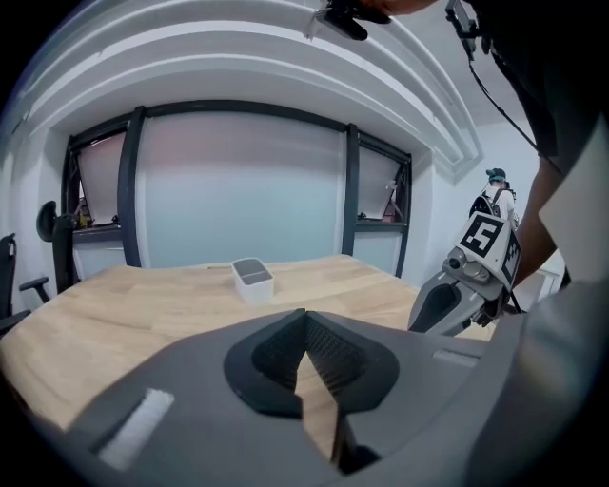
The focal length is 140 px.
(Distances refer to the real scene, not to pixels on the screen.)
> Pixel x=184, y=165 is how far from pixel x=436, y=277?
1315mm
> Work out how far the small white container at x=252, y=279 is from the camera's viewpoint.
391mm
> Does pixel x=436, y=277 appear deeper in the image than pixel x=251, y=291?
no
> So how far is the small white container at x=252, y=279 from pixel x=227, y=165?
876mm
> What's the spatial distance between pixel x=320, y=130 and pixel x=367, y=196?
874mm
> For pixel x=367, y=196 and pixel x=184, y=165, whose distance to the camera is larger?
pixel x=367, y=196
